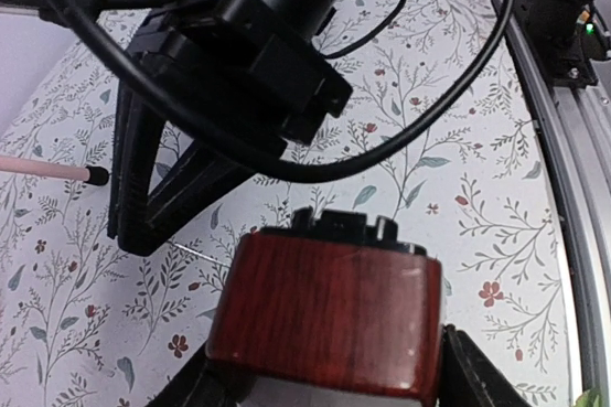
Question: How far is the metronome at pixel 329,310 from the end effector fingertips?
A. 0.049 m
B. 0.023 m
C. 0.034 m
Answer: A.

